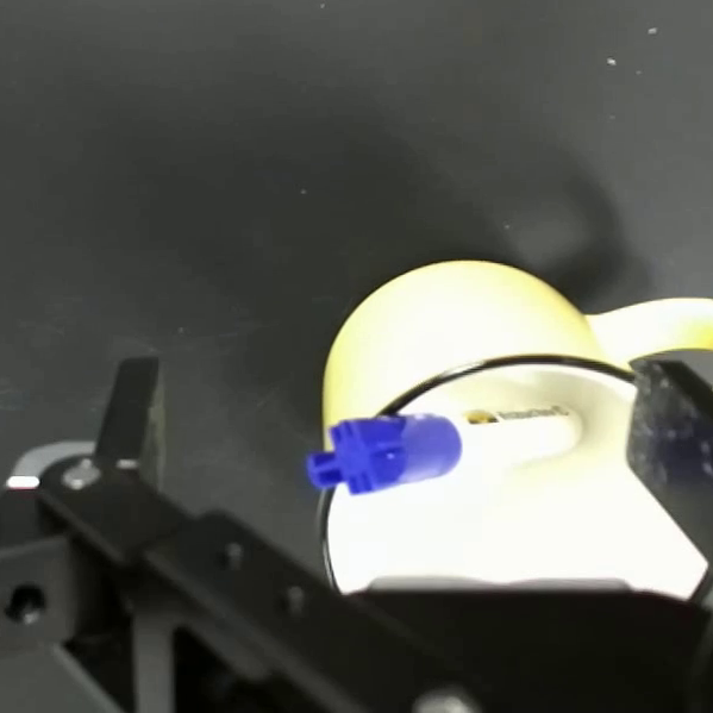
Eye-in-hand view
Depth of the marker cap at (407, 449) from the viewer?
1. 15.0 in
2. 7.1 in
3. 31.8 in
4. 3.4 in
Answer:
2.
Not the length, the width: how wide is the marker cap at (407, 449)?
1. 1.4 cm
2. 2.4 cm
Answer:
1.
